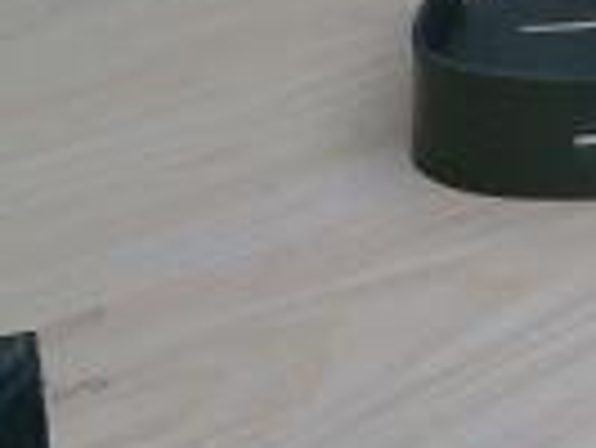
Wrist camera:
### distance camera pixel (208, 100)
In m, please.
0.352

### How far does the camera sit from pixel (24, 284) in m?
0.278

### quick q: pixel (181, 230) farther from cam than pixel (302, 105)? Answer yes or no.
no

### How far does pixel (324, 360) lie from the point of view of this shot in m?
0.243

